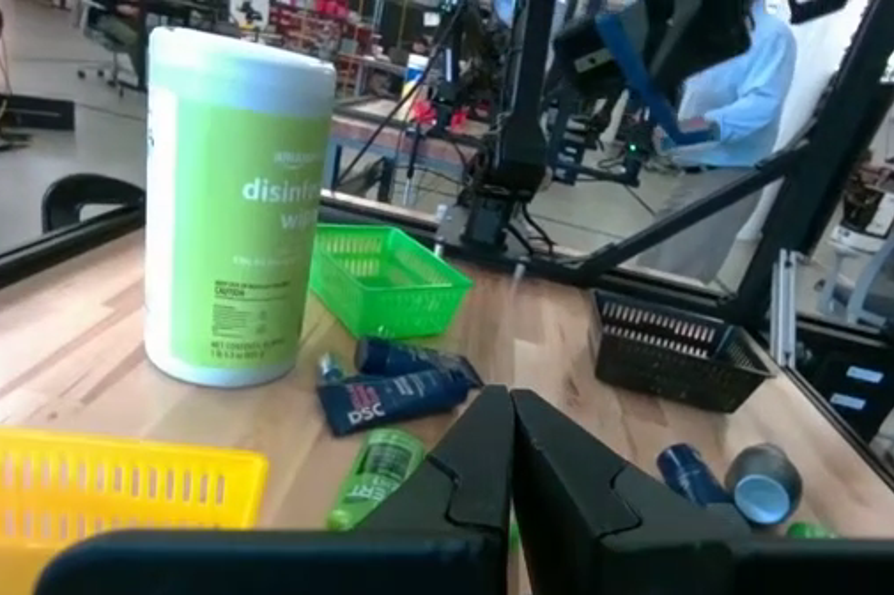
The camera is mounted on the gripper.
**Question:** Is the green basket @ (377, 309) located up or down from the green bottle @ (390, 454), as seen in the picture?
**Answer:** up

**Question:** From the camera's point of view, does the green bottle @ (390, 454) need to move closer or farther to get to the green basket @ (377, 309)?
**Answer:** farther

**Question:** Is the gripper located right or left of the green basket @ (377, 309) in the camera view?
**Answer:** right

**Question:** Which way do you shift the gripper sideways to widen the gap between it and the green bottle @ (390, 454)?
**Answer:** right

